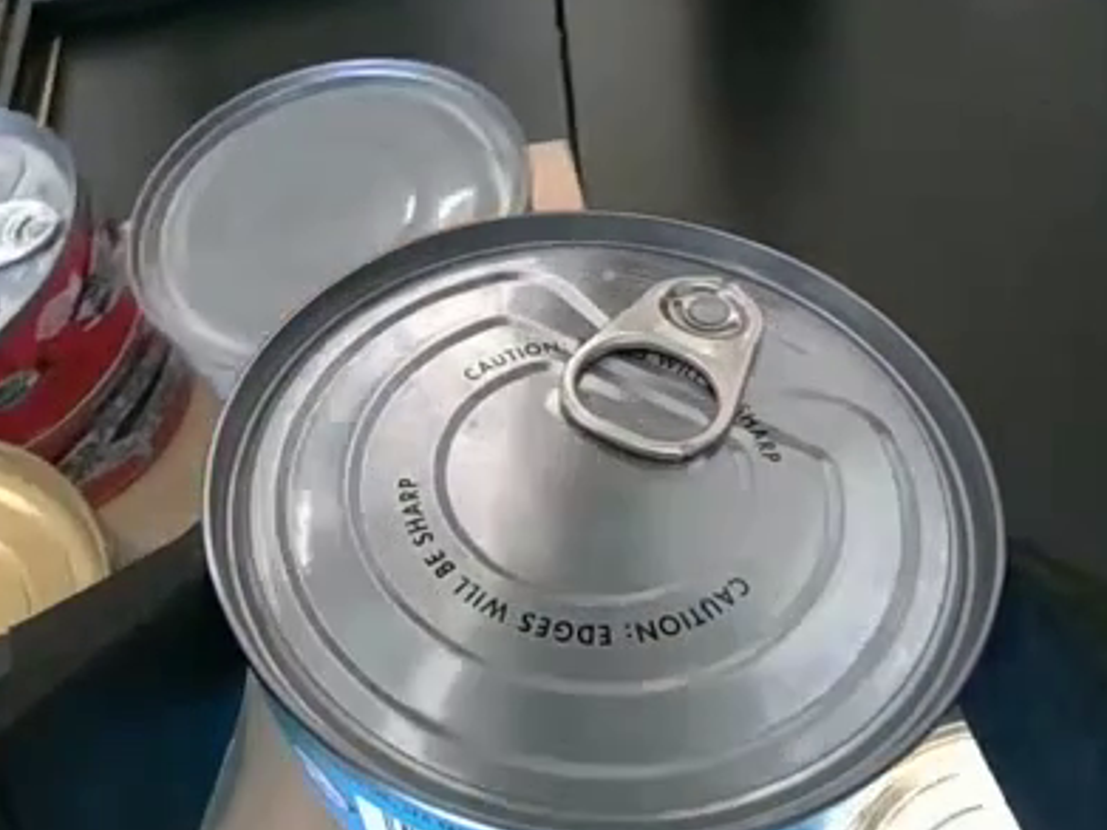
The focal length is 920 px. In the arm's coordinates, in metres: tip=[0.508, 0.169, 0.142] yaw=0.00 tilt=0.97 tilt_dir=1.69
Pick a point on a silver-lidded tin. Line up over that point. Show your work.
Silver-lidded tin: pixel (610, 531)
Where the gripper would land: (599, 557)
Offset right in the image: about 0.003 m
Offset up in the image: about -0.006 m (measured in the arm's xy plane; from this camera angle, the point appears above the landing spot)
Image right, in the arm's axes = (cos(yaw), sin(yaw)) = (cos(0.00), sin(0.00)) = (1.000, 0.000)
Image up, in the arm's axes = (-sin(yaw), cos(yaw)) = (0.000, 1.000)
Move = offset right * image right + offset up * image up = 0.003 * (1.000, 0.000) + (-0.006) * (0.000, 1.000) = (0.003, -0.006) m
Goal = tip + move = (0.508, 0.169) + (0.003, -0.006) = (0.511, 0.163) m
Distance to move = sqrt(0.003^2 + (-0.006)^2) = 0.007 m
Lined up before moving (within 0.02 m)? 0.007 < 0.02, so yes
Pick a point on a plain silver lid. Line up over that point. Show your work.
Plain silver lid: pixel (321, 177)
Where the gripper would land: (599, 557)
Offset right in the image: about -0.057 m
Offset up in the image: about 0.106 m
Image right, in the arm's axes = (cos(yaw), sin(yaw)) = (cos(0.00), sin(0.00)) = (1.000, 0.000)
Image up, in the arm's axes = (-sin(yaw), cos(yaw)) = (0.000, 1.000)
Move = offset right * image right + offset up * image up = -0.057 * (1.000, 0.000) + 0.106 * (0.000, 1.000) = (-0.057, 0.106) m
Goal = tip + move = (0.508, 0.169) + (-0.057, 0.106) = (0.451, 0.275) m
Distance to move = sqrt((-0.057)^2 + 0.106^2) = 0.120 m
Lined up before moving (within 0.02 m)? 0.120 >= 0.02, so no
